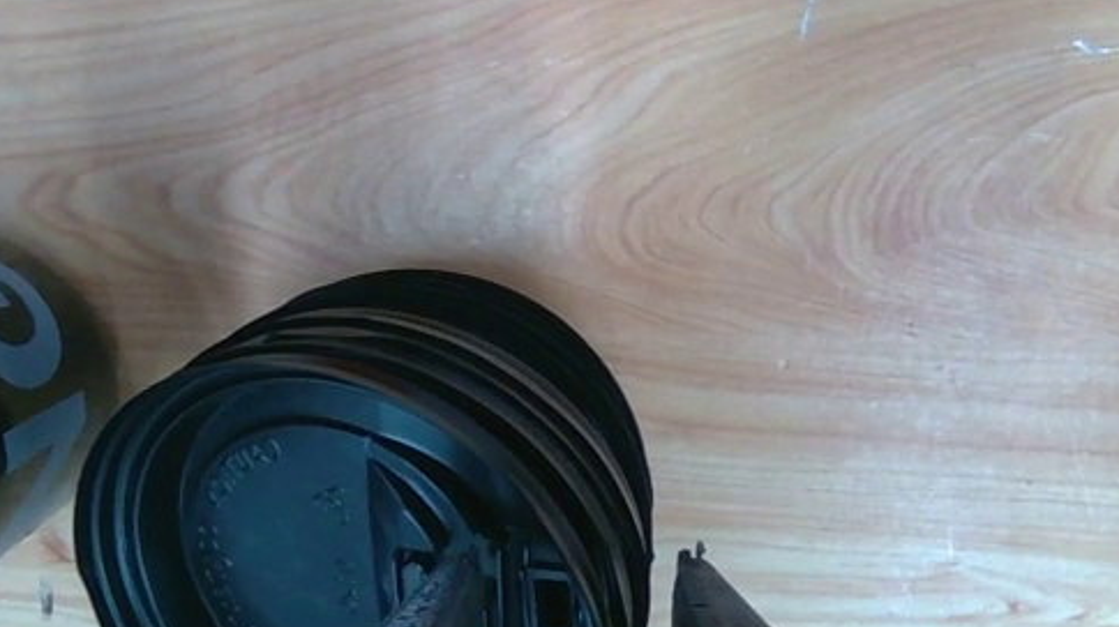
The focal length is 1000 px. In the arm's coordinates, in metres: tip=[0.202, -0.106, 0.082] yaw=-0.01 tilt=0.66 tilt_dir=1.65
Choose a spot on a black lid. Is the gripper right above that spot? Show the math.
Black lid: at (400, 427)
Where the gripper would land: (576, 578)
Gap right in the picture ≈ -0.023 m
Gap up in the picture ≈ 0.025 m
Picture right, in the arm's axes = (cos(yaw), sin(yaw)) = (cos(-0.01), sin(-0.01)) = (1.000, -0.010)
Picture up, in the arm's axes = (-sin(yaw), cos(yaw)) = (0.010, 1.000)
Move = gap right * picture right + gap up * picture up = -0.023 * (1.000, -0.010) + 0.025 * (0.010, 1.000) = (-0.023, 0.025) m
Goal = tip + move = (0.202, -0.106) + (-0.023, 0.025) = (0.179, -0.081) m
Distance to move = sqrt((-0.023)^2 + 0.025^2) = 0.034 m
Lined up (within 0.02 m)? 0.034 >= 0.02, so no
